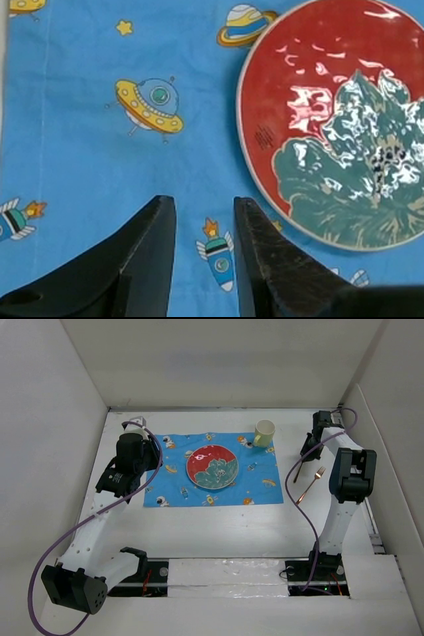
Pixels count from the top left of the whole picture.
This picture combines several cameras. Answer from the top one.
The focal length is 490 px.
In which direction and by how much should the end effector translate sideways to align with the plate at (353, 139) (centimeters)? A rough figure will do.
right by 12 cm
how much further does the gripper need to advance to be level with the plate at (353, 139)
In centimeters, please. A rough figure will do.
19 cm
